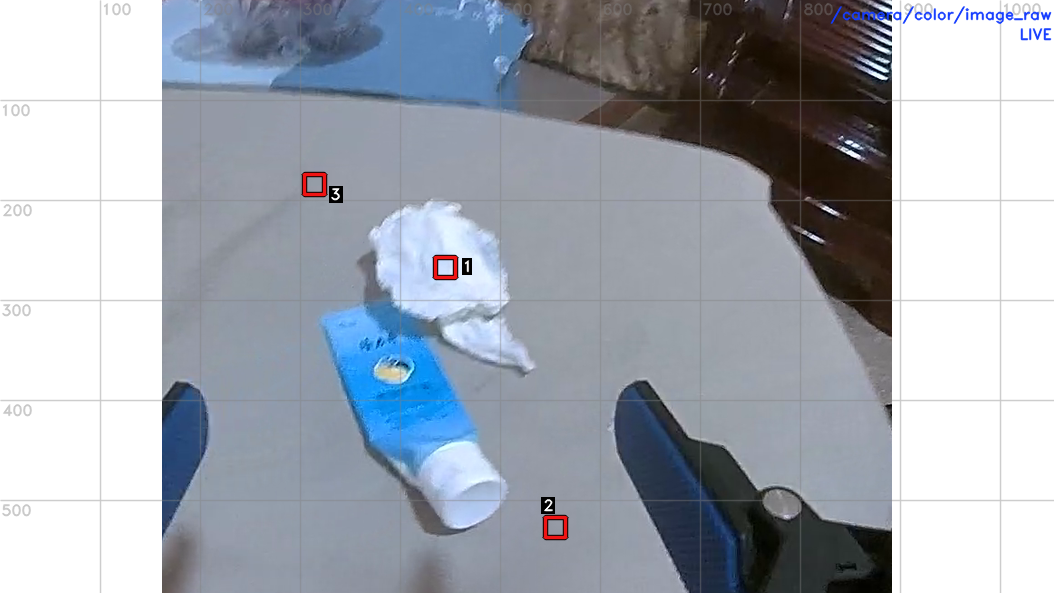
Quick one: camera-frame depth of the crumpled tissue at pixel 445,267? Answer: 0.288 metres.
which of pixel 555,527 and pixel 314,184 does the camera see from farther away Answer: Pixel 314,184.
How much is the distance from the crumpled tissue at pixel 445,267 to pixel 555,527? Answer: 0.143 metres.
